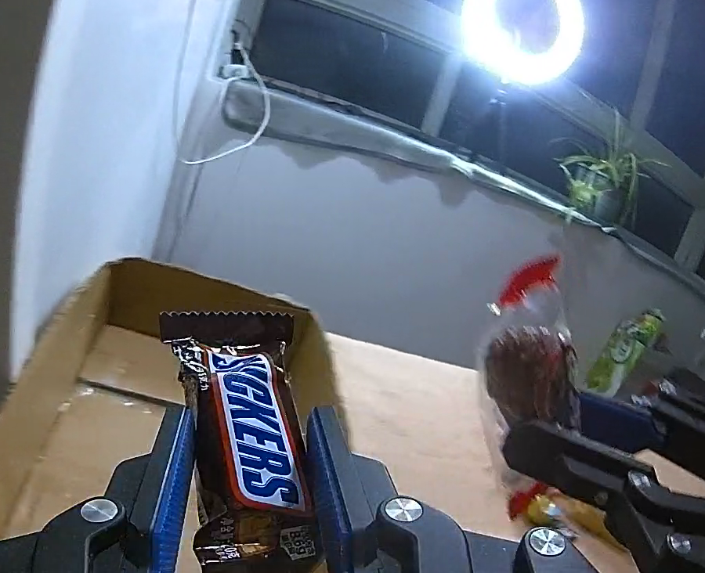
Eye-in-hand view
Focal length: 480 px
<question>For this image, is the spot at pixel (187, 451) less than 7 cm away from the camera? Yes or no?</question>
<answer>No.</answer>
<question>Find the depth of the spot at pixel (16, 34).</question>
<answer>About 11.9 cm.</answer>
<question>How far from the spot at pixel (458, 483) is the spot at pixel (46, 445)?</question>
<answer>About 29.5 cm.</answer>
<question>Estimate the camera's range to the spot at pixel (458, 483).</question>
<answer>About 35.2 cm.</answer>
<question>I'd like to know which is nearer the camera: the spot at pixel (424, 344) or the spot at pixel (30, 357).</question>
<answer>The spot at pixel (30, 357).</answer>
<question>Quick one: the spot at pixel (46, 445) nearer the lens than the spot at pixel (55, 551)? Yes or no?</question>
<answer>No.</answer>
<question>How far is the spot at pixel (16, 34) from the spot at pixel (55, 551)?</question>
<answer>About 16.0 cm.</answer>
